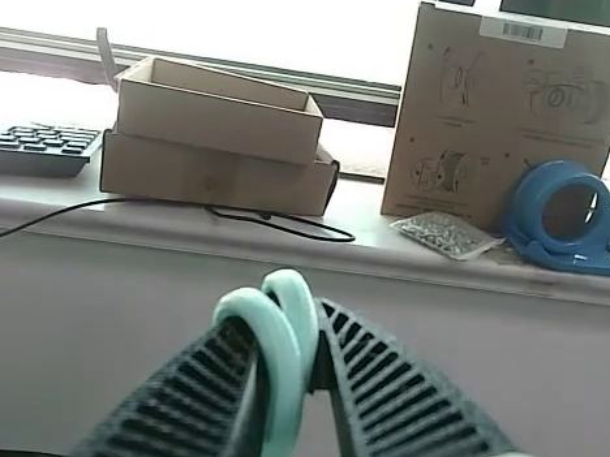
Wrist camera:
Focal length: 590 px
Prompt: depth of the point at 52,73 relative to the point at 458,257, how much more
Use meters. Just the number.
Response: 0.503

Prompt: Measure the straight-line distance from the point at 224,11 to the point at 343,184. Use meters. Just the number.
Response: 0.459

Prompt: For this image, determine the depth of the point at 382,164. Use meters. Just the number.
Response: 0.692

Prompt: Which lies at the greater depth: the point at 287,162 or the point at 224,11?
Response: point at 224,11

